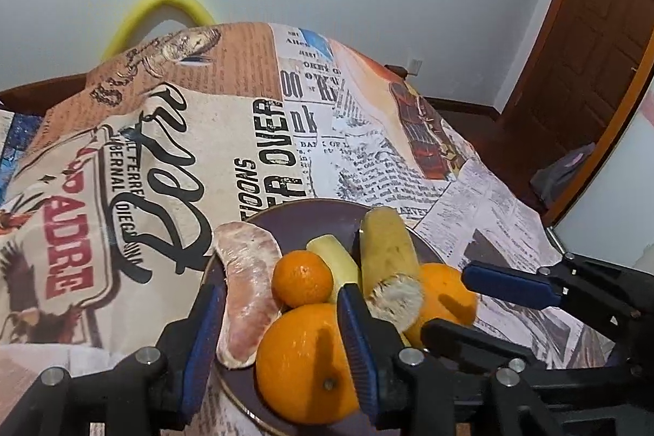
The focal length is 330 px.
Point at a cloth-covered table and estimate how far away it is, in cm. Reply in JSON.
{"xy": [184, 163], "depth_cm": 33.0}
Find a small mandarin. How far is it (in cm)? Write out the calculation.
Pixel: (301, 278)
Opposite edges: (272, 283), (331, 272)
Apparent size = √((331 - 272)² + (283 - 272)²) = 60 px
Actual size ≈ 3.5 cm
Distance = focal length × actual size / apparent size = 330 × 3.5 / 60 = 19.2 cm
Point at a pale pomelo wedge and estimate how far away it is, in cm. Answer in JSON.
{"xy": [246, 288], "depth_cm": 20.1}
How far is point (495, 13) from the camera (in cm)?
138.8
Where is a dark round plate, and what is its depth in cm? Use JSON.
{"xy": [330, 215], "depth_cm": 27.0}
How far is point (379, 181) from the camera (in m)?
0.34
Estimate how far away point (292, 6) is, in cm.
121.7
